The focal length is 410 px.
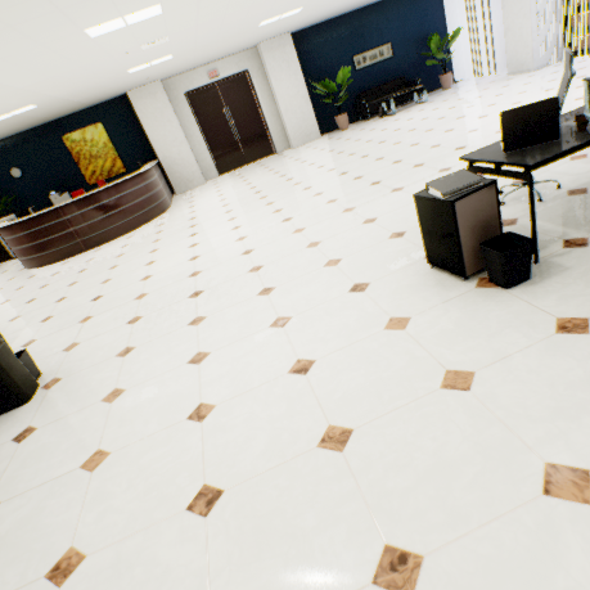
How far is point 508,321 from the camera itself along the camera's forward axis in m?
2.51

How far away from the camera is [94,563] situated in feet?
6.65

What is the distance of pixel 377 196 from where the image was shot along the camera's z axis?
19.0 ft

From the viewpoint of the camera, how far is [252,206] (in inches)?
314

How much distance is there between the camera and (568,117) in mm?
3245

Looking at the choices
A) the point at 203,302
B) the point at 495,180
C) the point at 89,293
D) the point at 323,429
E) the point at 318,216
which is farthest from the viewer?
the point at 89,293

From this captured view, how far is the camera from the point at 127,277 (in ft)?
21.5

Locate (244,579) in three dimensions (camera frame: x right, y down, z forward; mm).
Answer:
(-208, 1191, 1686)

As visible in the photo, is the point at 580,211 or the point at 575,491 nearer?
the point at 575,491

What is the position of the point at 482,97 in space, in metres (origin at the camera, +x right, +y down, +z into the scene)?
(4.56, -4.78, 9.98)

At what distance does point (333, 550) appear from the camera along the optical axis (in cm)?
166

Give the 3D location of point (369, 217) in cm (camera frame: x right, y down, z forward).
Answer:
(93, -95, 511)

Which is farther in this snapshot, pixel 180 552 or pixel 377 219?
pixel 377 219

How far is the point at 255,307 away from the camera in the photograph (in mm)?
3971

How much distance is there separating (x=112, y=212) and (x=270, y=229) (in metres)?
5.36

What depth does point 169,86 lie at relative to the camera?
40.9 feet

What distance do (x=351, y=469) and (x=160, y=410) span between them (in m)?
1.62

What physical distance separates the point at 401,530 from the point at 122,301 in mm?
4855

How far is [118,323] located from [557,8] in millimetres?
12645

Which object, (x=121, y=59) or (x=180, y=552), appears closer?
(x=180, y=552)

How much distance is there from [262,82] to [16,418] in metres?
12.1

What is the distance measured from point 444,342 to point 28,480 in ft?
9.57

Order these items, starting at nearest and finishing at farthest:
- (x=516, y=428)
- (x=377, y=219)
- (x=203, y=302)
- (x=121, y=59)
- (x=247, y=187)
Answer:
(x=516, y=428) → (x=203, y=302) → (x=377, y=219) → (x=121, y=59) → (x=247, y=187)
